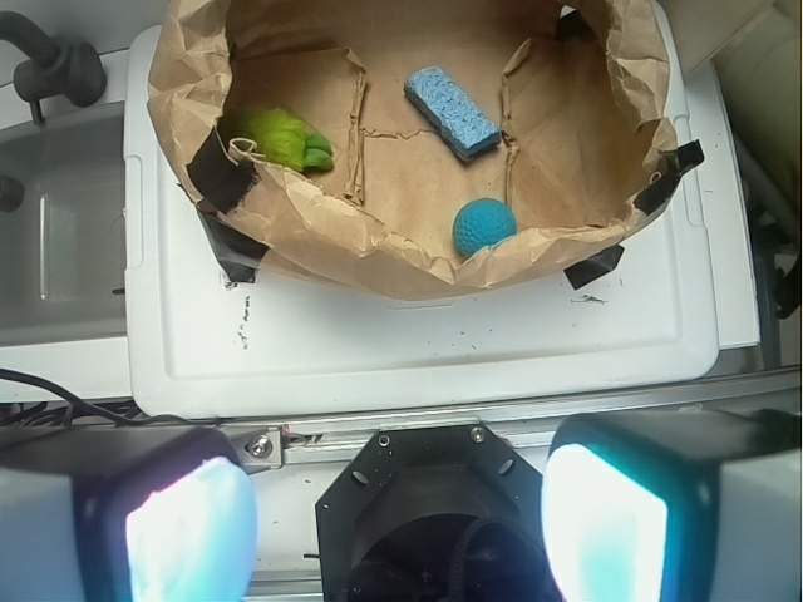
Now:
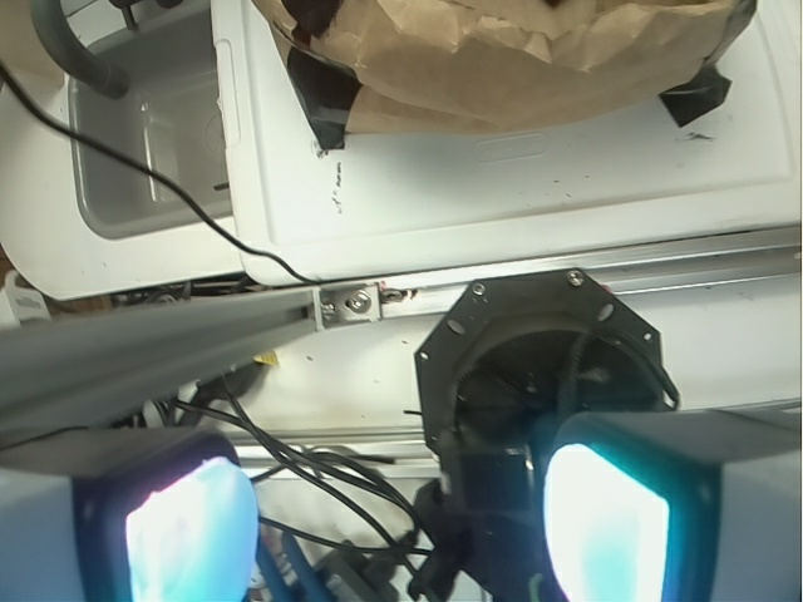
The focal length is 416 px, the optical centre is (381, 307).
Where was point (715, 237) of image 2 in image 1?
[606, 393]
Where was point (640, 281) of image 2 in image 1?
[538, 435]
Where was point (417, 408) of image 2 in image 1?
[316, 553]
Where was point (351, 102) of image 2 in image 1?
[261, 255]
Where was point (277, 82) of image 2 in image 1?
[189, 206]
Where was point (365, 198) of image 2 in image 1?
[273, 336]
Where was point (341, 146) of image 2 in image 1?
[252, 280]
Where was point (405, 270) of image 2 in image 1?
[310, 412]
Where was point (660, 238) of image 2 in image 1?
[556, 393]
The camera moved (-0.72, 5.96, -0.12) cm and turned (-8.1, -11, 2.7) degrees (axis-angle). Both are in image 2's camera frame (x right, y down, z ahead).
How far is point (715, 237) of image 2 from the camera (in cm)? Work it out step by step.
Same point in image 1: (606, 393)
Lens distortion: too large to triangulate
Depth by eye ≈ 25.6 cm
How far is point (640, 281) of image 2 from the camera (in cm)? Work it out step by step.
Same point in image 1: (538, 435)
Lens distortion: too large to triangulate
Depth by eye ≈ 26.8 cm
